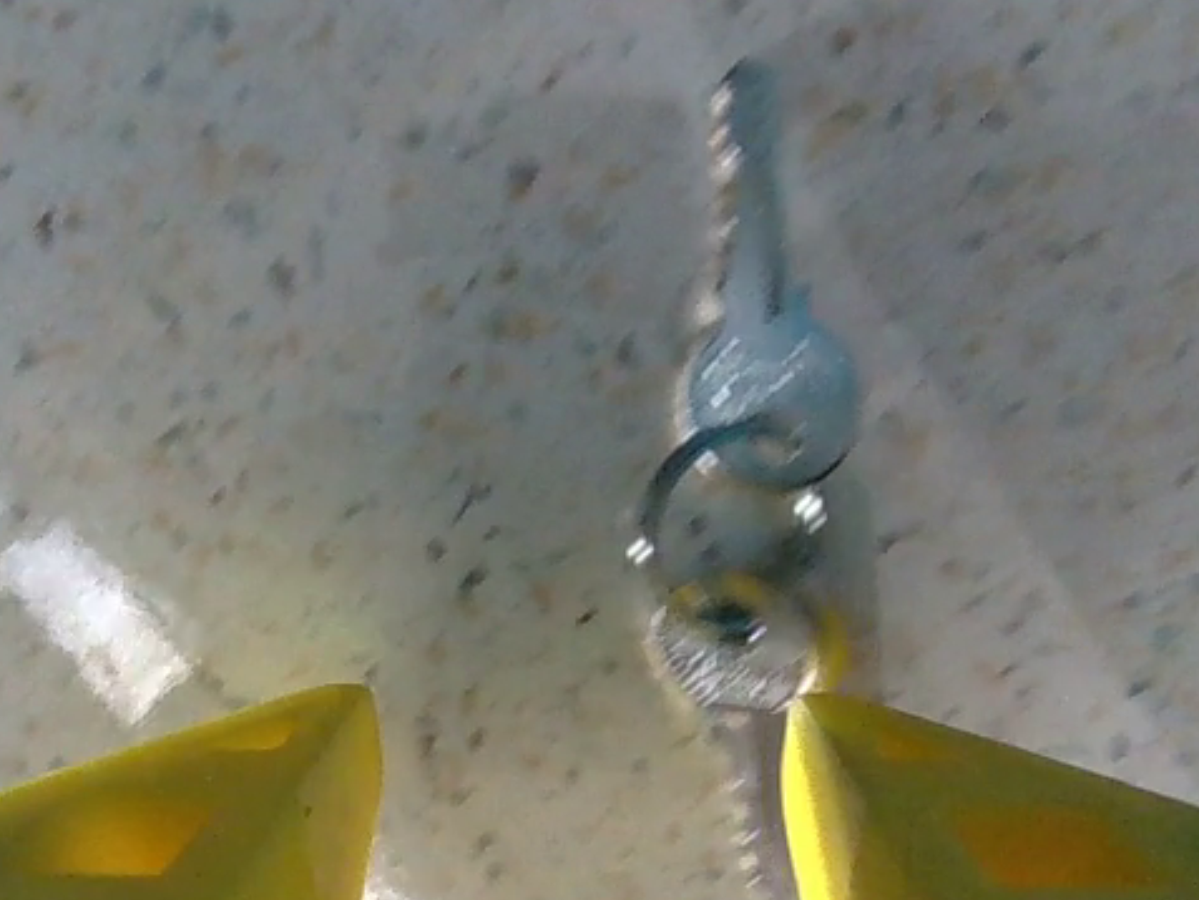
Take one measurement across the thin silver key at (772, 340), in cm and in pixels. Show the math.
Physical size: about 4.0 cm
Edges: (772, 76), (772, 486)
Size in pixels = 486 - 76 = 410 px
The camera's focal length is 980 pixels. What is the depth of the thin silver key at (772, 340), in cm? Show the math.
Depth = focal length * physical size / size in pixels = 980 * 4.0 / 410 = 9.6 cm
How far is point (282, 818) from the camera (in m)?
0.067
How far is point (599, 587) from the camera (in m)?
0.100
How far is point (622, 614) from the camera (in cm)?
10.0
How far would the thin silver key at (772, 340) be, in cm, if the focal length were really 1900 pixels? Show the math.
Depth = focal length * physical size / size in pixels = 1900 * 4.0 / 410 = 18.5 cm
